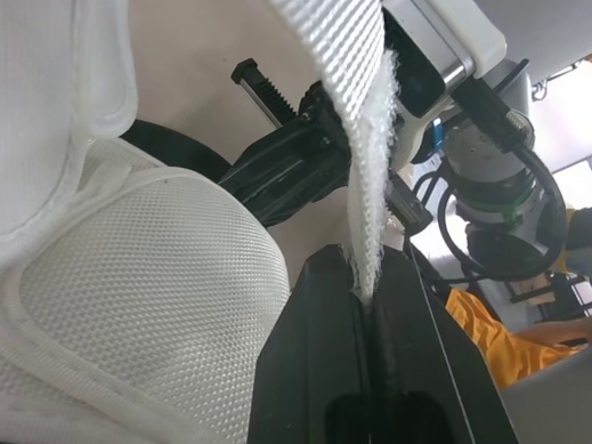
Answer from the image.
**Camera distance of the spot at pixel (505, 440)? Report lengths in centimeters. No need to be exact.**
5 cm.

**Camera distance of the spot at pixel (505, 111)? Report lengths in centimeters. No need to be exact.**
17 cm.

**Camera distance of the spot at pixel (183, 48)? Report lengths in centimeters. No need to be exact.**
25 cm.

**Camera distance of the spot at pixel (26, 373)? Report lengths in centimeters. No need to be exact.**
10 cm.

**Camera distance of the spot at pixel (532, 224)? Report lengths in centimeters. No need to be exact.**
32 cm.

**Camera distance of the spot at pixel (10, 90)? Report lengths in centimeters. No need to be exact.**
8 cm.

